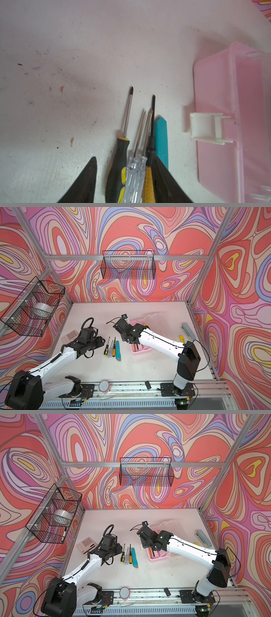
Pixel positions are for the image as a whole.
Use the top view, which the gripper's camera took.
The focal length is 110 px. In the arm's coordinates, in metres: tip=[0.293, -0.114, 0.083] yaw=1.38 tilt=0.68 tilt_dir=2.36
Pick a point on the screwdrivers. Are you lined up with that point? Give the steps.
Screwdrivers: at (118, 175)
Going straight down, the gripper lands at: (100, 142)
Error right in the picture: about 0.018 m
Error up in the picture: about -0.036 m
Picture right, in the arm's axes = (cos(yaw), sin(yaw)) = (cos(1.38), sin(1.38)) = (0.190, 0.982)
Picture up, in the arm's axes = (-sin(yaw), cos(yaw)) = (-0.982, 0.190)
Move = error right * picture right + error up * picture up = 0.018 * (0.190, 0.982) + (-0.036) * (-0.982, 0.190) = (0.039, 0.011) m
Goal = tip + move = (0.293, -0.114) + (0.039, 0.011) = (0.332, -0.103) m
Length of the move = sqrt(0.039^2 + 0.011^2) = 0.041 m
Lined up (within 0.02 m)? 0.041 >= 0.02, so no
